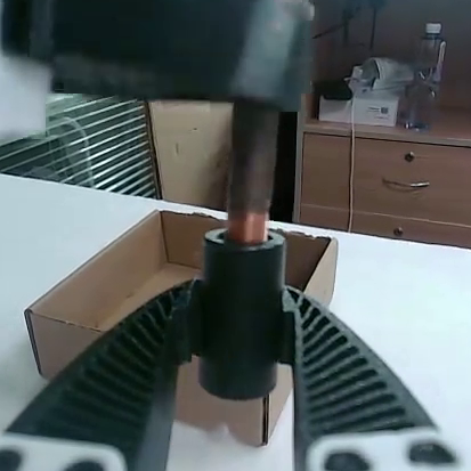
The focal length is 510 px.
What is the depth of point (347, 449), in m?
0.076
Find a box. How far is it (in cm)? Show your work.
Location: (376, 106)
Edge pixels: (319, 102), (397, 108)
Apparent size = sqrt((397 - 319)^2 + (108 - 102)^2) = 78 px
Actual size: about 25.3 cm
Depth = focal length * actual size / apparent size = 510 * 25.3 / 78 = 165.4 cm
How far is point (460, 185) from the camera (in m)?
1.600
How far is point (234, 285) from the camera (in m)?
0.122
